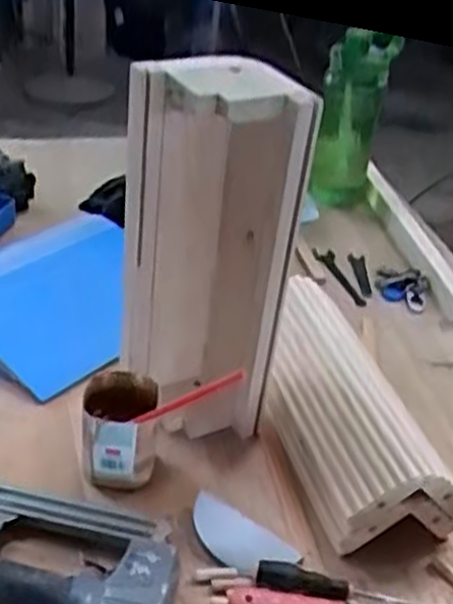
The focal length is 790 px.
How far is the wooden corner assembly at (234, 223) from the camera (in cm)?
80.7
